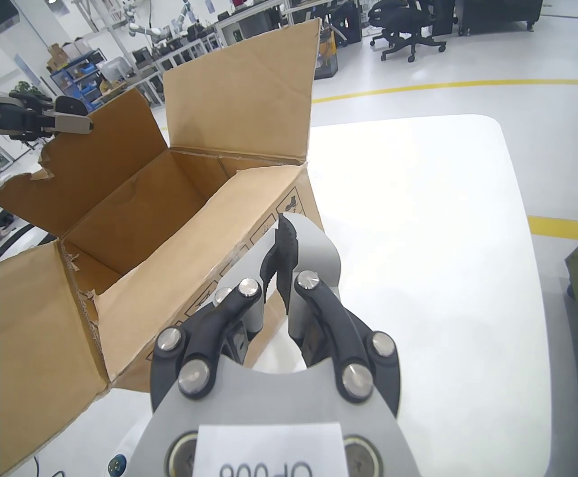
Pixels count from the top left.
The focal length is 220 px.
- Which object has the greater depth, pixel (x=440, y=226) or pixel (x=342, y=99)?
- pixel (x=342, y=99)
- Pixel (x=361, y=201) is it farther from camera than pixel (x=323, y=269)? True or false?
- true
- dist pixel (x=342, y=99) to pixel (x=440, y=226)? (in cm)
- 210.2 centimeters
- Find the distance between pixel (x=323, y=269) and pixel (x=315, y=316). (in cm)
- 2.2 centimeters
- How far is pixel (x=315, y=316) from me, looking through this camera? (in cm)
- 7.8 centimeters
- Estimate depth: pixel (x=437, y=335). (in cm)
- 22.1 centimeters
